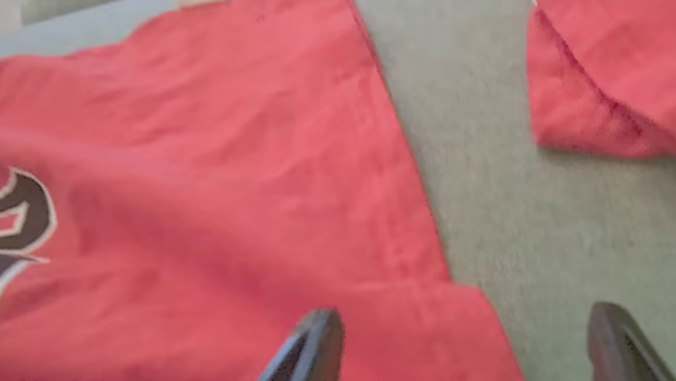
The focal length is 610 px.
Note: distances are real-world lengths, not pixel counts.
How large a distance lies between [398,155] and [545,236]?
5.8cm

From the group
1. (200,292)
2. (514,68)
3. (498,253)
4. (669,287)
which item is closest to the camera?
(669,287)

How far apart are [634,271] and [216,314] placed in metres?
0.118

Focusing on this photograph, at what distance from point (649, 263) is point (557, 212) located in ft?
0.103

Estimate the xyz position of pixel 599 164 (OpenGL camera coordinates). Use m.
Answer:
(0.081, 0.009, -0.182)

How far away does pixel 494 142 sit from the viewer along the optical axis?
20.4cm

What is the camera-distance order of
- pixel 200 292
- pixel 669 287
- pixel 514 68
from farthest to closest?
pixel 514 68 > pixel 200 292 > pixel 669 287

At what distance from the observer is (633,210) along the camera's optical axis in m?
0.166

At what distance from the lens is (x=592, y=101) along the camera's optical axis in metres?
0.193

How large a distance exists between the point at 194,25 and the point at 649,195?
0.245 metres

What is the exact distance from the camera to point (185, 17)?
13.44 inches

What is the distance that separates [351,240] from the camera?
185 mm

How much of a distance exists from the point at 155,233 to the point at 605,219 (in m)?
0.139

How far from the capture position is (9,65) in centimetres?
33.5

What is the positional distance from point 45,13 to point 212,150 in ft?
1.674

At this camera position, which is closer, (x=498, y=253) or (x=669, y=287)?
(x=669, y=287)

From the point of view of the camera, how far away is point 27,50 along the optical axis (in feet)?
1.346

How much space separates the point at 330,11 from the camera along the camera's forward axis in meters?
0.303

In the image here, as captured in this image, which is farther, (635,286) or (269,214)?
(269,214)

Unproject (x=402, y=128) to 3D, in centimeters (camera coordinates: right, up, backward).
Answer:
(2.3, 2.2, -22.5)

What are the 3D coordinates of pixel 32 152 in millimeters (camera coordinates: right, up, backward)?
(-111, 13, -253)

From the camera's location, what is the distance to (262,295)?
176 millimetres

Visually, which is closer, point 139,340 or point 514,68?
point 139,340
